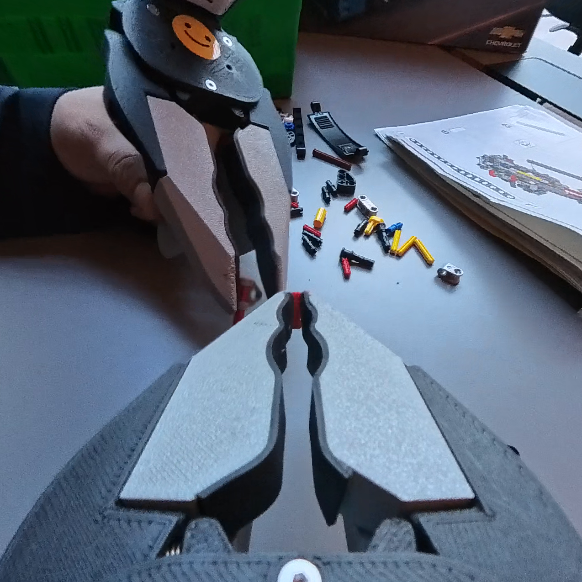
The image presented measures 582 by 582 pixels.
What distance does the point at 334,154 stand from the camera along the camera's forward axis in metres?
0.36

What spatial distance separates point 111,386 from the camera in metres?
0.19

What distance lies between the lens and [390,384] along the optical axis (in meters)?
0.09

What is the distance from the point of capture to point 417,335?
21.8cm

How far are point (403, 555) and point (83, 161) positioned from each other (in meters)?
0.27

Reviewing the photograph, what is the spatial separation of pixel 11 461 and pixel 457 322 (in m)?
0.25

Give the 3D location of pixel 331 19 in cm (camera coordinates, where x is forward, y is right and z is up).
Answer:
(58.1, 6.0, 38.4)

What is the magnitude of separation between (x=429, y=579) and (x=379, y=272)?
0.22 metres

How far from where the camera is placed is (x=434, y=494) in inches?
2.40

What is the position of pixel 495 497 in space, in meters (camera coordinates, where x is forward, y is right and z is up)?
(0.060, 0.036, -0.037)

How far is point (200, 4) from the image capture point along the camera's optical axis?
0.21 metres

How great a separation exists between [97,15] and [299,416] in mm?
379

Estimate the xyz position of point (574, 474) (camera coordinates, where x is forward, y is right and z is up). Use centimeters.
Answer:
(16.2, 13.5, -8.8)

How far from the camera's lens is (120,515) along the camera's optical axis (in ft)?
0.19

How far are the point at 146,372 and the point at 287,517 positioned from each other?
105mm

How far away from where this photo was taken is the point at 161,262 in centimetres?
25.7

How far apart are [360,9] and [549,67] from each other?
271mm

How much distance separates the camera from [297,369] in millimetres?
200
